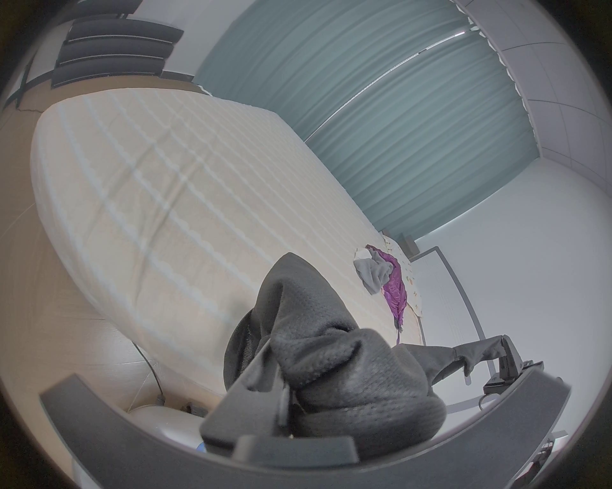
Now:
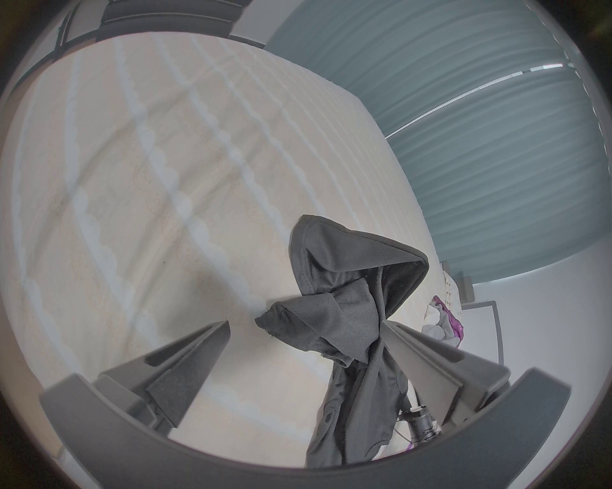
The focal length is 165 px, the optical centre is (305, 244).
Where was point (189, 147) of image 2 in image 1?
[180, 157]
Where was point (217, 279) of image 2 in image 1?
[201, 201]
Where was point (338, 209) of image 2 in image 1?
[256, 181]
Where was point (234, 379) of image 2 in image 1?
[212, 239]
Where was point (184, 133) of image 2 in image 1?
[175, 151]
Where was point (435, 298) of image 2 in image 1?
[368, 246]
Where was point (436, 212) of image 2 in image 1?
[362, 190]
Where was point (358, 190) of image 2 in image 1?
[271, 173]
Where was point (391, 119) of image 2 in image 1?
[307, 124]
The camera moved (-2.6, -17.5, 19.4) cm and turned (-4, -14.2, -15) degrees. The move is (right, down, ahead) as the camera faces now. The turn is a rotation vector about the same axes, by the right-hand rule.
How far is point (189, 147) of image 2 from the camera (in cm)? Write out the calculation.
Same point in image 1: (180, 157)
Lens distortion: too large to triangulate
Depth by eye ≈ 12.8 cm
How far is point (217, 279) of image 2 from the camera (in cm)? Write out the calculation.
Same point in image 1: (201, 201)
Lens distortion: too large to triangulate
Depth by eye ≈ 12.4 cm
